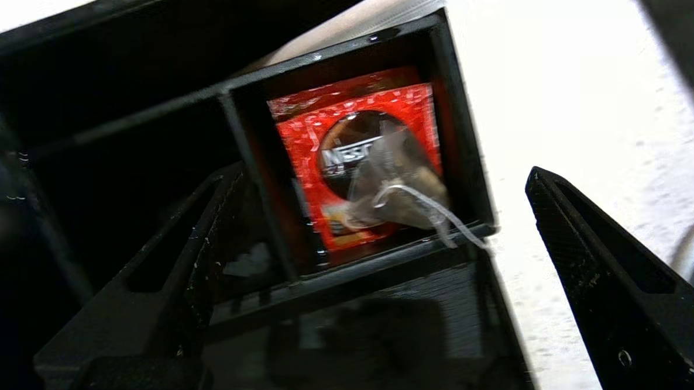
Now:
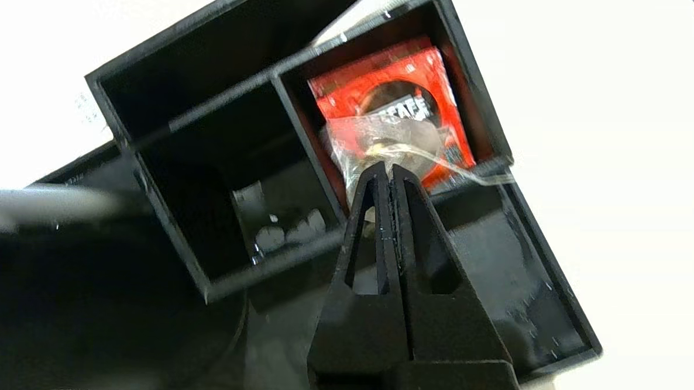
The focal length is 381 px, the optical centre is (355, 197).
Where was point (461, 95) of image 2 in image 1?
[446, 140]
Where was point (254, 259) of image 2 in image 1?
hidden
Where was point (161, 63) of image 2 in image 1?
[71, 51]
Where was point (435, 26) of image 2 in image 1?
[428, 57]
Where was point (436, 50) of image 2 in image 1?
[425, 84]
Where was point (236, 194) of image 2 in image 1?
[165, 212]
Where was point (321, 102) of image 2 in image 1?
[281, 125]
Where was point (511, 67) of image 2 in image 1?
[496, 106]
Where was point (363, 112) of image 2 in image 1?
[329, 144]
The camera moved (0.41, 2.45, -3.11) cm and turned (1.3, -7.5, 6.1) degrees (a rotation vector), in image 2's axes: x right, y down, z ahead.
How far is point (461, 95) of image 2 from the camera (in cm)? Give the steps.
Match in image 1: (446, 140)
Lens distortion: small
Corrected for the turn = (446, 140) rotated by (-1.3, 7.5, -6.1) degrees = (494, 134)
Parallax in y = 134 - 95 = 39 px
Pixels from centre = 134 - 197 = -63 px
Depth = (focal length * move down - pixels from centre * move ahead) / parallax = (381 * 2.45 - (-63) * (-3.11)) / 39 = (933.45 - 195.93) / 39 = 737.52 / 39 = 18.9 cm
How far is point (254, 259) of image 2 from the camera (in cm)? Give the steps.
Match in image 1: hidden, so can't triangulate
Depth ~ 24.0 cm
